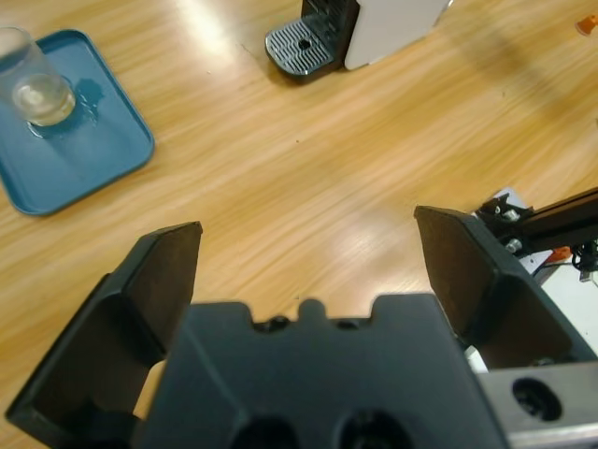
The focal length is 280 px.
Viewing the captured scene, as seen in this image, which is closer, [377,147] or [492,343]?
[492,343]

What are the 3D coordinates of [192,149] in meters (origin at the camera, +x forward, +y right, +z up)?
(0.357, -0.145, 0.120)

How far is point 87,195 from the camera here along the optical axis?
32.5 centimetres

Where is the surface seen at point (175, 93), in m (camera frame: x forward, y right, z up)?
(0.372, -0.175, 0.201)

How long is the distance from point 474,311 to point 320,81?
413 mm

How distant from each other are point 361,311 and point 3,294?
15.85 inches

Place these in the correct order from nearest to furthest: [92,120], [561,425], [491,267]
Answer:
[561,425] → [491,267] → [92,120]

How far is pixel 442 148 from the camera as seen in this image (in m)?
0.40

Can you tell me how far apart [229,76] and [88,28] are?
0.21 meters

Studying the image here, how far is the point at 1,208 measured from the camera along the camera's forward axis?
12.30 inches

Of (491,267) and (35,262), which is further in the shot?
(35,262)

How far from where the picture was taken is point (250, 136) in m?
0.37

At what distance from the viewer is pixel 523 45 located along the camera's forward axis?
475 millimetres

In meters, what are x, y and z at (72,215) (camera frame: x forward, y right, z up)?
(0.320, -0.271, 0.031)

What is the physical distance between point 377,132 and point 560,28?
1.548ft

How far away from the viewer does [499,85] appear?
0.45m

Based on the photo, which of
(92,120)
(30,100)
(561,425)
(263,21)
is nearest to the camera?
(561,425)

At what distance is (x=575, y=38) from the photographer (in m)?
0.50

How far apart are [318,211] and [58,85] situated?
335 millimetres

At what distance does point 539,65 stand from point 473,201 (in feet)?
1.03

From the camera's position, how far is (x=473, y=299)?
0.08 m

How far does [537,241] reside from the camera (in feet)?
1.04

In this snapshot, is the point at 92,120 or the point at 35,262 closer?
the point at 35,262
